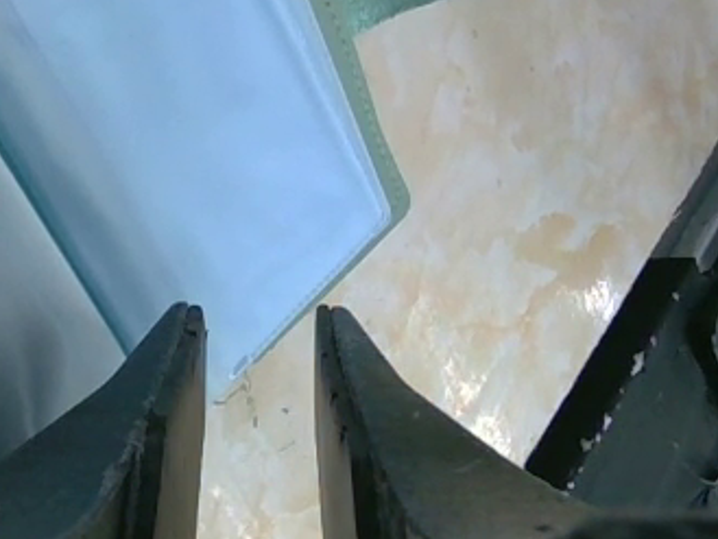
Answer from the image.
How far into the scene is the card holder at pixel 40,101, counting from the camera in cm?
Approx. 14.6 cm.
Could you tell me how far apart the card holder at pixel 40,101 and pixel 295,25 really are in cm?
Approx. 5.9 cm.
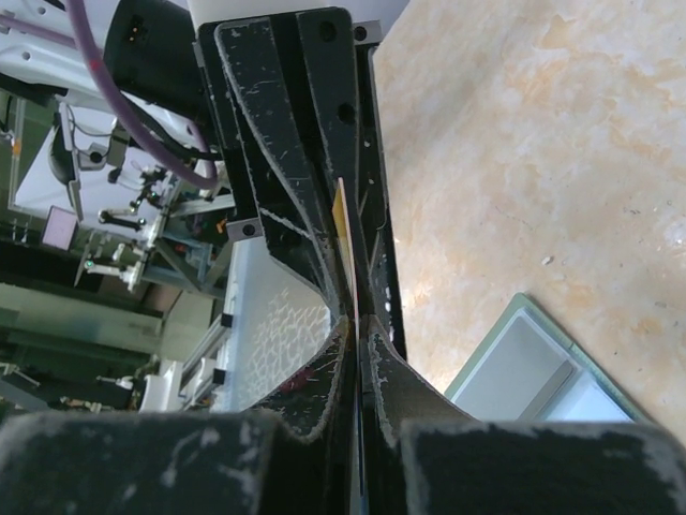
How far into the scene is the card at pixel 343,227, counting from the camera in cm?
Approx. 16.5 cm.
Could you tell me how far apart the card at pixel 343,227 and pixel 155,323 really are in cm?
Approx. 537.9 cm.
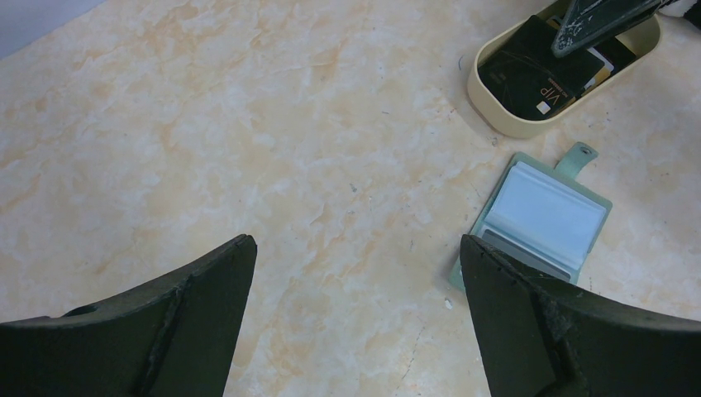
How far into the scene is the credit cards at pixel 533,76, counting from the camera in cm?
Approx. 35.7 cm.
Could you tell me how far apart pixel 266,215 and the tan tray at pixel 496,116 really are in cm?
Approx. 25.0 cm.
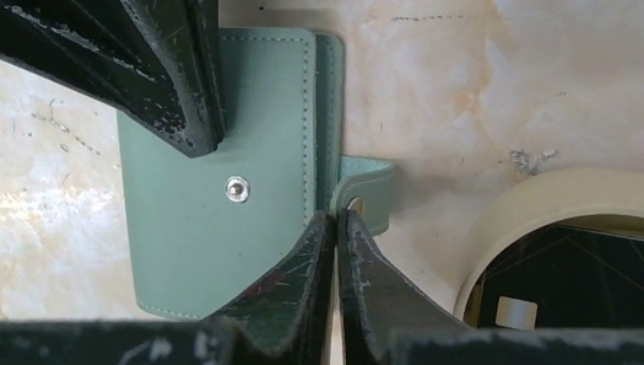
How far into the scene is pixel 216,236, counting from the camera in cm?
Approx. 18.5 cm.
Could you tell me how far apart pixel 352,89 and pixel 552,259 really are in cm?
Approx. 8.1 cm.
